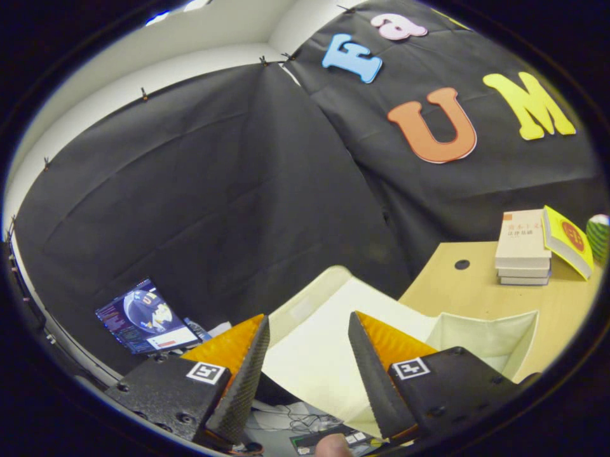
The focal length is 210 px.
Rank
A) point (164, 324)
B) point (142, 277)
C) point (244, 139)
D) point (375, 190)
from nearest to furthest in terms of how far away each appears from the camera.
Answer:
point (164, 324) < point (142, 277) < point (244, 139) < point (375, 190)

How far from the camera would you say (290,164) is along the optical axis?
2.923 feet

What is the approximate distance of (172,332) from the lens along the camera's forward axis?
0.563m

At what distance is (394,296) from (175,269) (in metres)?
1.072

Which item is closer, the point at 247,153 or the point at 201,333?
the point at 201,333

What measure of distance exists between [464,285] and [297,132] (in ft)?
3.215

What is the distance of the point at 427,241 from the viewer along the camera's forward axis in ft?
2.927

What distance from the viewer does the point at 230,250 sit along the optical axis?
836 mm

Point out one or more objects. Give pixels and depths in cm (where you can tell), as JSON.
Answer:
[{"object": "laptop", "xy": [146, 317], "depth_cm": 54.4}, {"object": "light wooden table", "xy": [464, 289], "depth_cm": 46.1}, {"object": "yellow book", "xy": [569, 241]}]

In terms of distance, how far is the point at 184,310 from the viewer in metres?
0.744

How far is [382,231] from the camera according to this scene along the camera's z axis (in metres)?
0.966

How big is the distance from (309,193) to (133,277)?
0.900 meters

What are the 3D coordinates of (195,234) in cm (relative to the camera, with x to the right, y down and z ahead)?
(-44.6, 2.4, 76.8)

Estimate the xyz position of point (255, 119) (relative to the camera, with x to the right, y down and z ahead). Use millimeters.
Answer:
(-241, -608, 864)

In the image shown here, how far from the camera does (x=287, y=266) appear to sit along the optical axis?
0.882 metres

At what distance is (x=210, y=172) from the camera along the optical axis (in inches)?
30.85

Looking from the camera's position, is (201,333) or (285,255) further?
(285,255)

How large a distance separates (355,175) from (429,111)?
0.502 m
